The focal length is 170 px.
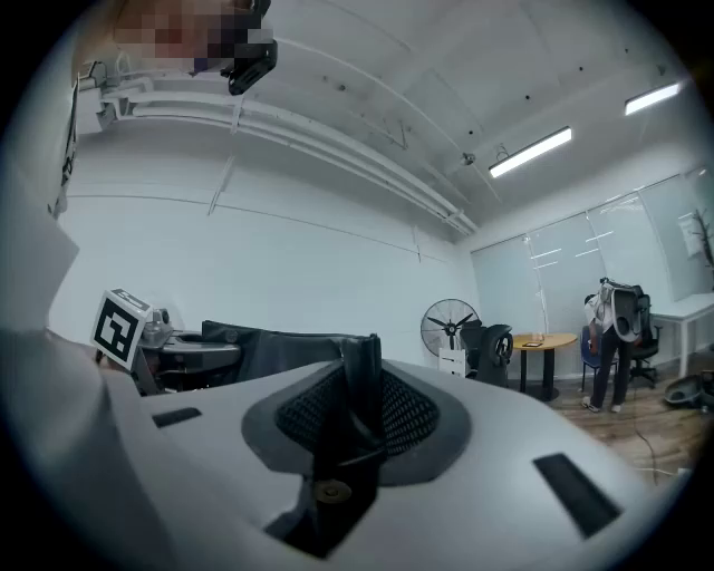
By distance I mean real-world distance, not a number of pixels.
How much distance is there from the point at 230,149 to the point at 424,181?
302.2 cm

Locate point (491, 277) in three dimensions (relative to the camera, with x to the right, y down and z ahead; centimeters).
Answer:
(250.3, -7.7, 272.7)

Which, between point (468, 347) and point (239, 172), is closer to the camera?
point (239, 172)

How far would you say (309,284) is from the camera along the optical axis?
1489 millimetres

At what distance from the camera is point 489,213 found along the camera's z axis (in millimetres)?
2738

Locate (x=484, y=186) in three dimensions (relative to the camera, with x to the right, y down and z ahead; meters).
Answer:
(2.597, -1.955, 2.755)

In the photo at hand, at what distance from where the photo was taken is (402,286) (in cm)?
214.9

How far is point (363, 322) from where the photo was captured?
5.605 feet

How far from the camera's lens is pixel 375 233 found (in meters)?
2.104

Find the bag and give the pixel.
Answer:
[278, 351]

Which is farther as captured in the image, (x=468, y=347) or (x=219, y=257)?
(x=468, y=347)

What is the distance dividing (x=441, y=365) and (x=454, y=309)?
773 mm

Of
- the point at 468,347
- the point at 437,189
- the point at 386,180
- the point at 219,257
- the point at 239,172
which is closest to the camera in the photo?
the point at 219,257

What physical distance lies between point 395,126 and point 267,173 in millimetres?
2005

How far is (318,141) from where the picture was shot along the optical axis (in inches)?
52.08

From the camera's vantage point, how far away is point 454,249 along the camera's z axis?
335.2 centimetres

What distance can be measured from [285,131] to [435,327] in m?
2.832

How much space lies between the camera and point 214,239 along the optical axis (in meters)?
1.108
